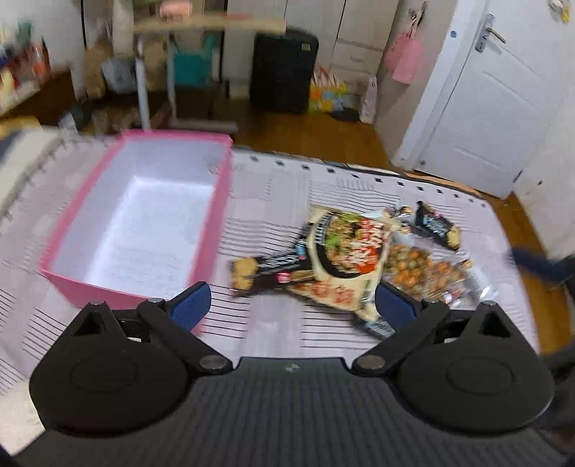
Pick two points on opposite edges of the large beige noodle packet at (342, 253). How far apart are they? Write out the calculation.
True size ≈ 11.5 cm
Edge pixels: (306, 243), (383, 266)
Size in the image = √((383 − 306)² + (266 − 243)²) = 80 px
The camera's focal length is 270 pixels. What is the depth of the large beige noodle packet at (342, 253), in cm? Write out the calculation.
Depth = focal length × true size / size in the image = 270 × 11.5 / 80 = 38.8 cm
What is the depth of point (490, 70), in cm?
91.8
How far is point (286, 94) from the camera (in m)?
1.495
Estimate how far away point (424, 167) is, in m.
1.436
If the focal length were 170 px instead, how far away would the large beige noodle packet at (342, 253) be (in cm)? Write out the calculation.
Depth = focal length × true size / size in the image = 170 × 11.5 / 80 = 24.4 cm
